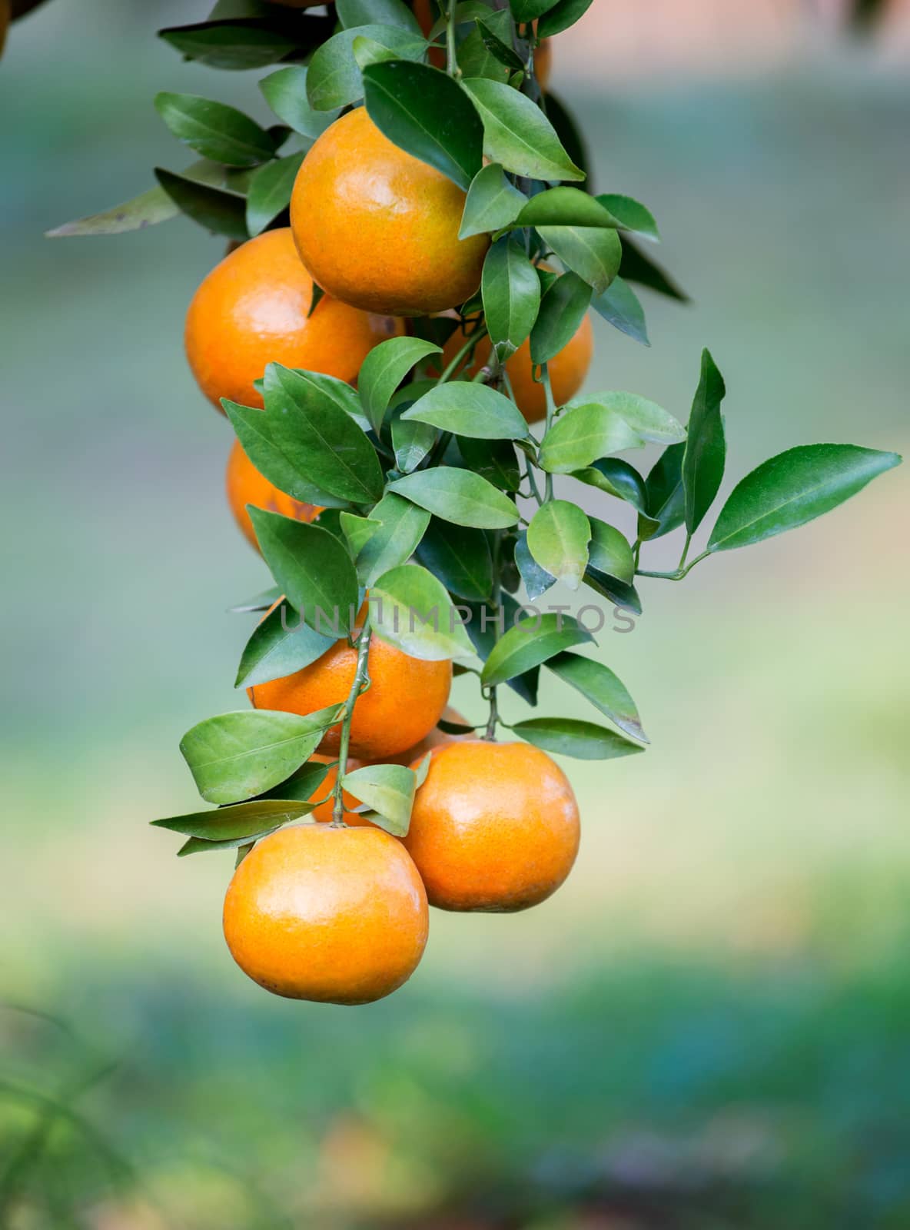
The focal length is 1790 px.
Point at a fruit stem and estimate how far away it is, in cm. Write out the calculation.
Location: (347, 721)
Edge pixels: (332, 827), (369, 613)
Apparent size = √((369 − 332)² + (827 − 613)²) = 217 px
Real size ≈ 6.5 cm
Distance = focal length × real size / apparent size = 1790 × 6.5 / 217 = 53.6 cm
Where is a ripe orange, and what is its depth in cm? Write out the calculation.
Location: (270, 323)
Edge pixels: (187, 320), (401, 327)
Apparent size = √((401 − 187)² + (327 − 320)²) = 214 px
Real size ≈ 7.3 cm
Distance = focal length × real size / apparent size = 1790 × 7.3 / 214 = 61.1 cm
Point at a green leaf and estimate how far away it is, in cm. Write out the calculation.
Location: (795, 491)
Edge pixels: (711, 533), (895, 454)
Apparent size = √((895 − 711)² + (533 − 454)²) = 200 px
Real size ≈ 6.0 cm
Distance = focal length × real size / apparent size = 1790 × 6.0 / 200 = 53.7 cm
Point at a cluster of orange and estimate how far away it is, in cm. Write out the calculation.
Location: (469, 785)
Edge pixels: (346, 114), (395, 988)
Apparent size = √((395 − 346)² + (988 − 114)²) = 875 px
Real size ≈ 26.9 cm
Distance = focal length × real size / apparent size = 1790 × 26.9 / 875 = 55.0 cm
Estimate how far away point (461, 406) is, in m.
0.525
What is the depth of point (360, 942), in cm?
50.6
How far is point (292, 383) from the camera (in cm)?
53.2
